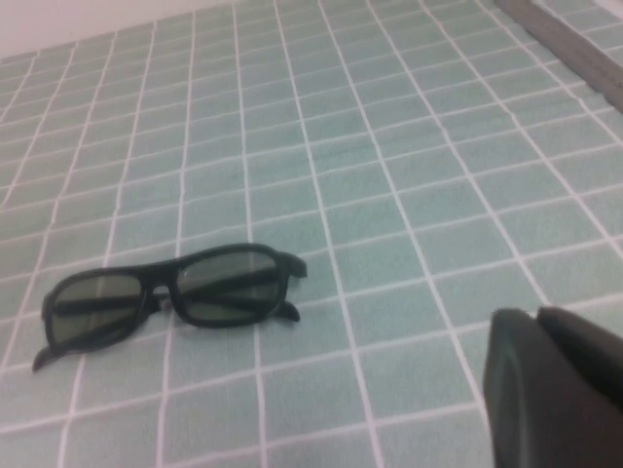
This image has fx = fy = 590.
- how far away is the grey strip at (575,50) from the camera in this shot
- The camera sees the grey strip at (575,50) at a depth of 477 mm.
- What distance separates the spot at (193,80) from the camera?
- In this image, the depth of the spot at (193,80) is roughly 587 mm.
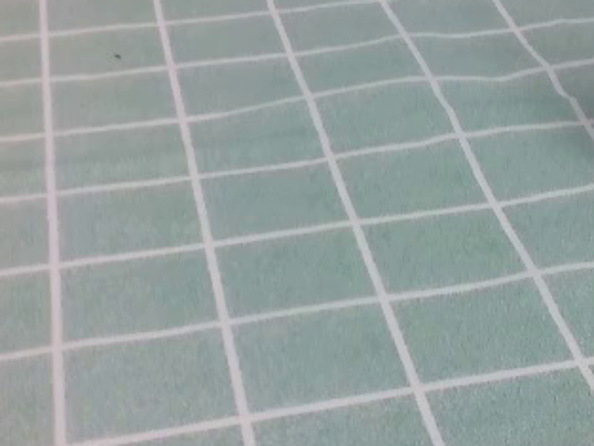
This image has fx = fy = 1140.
- how far away is the spot at (116,342) from the camera in this shot
- The camera sees the spot at (116,342) at a depth of 325 mm.
- What distance separates the spot at (405,128) from the camera?
- In this image, the depth of the spot at (405,128) is roughly 408 mm.
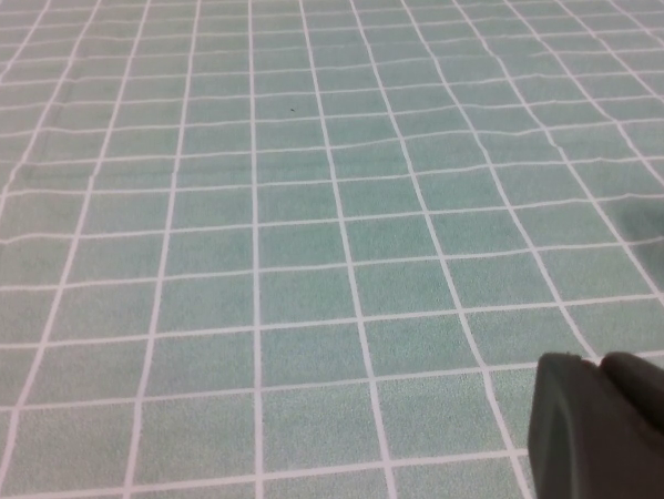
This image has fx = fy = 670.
- how far away is the spot at (463,182) from the camera in this shot
- The camera sees the spot at (463,182) at a depth of 388 mm.
- What distance separates the spot at (659,278) from the camera?
- In this image, the depth of the spot at (659,278) is roughly 318 mm.
